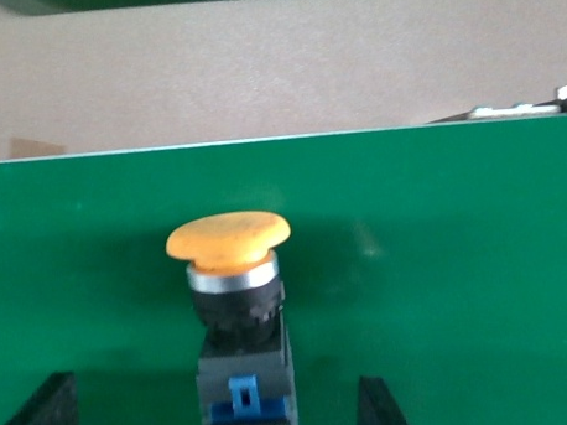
If I'm looking through this camera, how far away is the yellow button at (229, 243)?
Options: 5 centimeters | 9 centimeters | 15 centimeters | 24 centimeters
15 centimeters
width of the yellow button at (229, 243)?
Options: 8 centimeters | 12 centimeters | 5 centimeters | 4 centimeters
4 centimeters
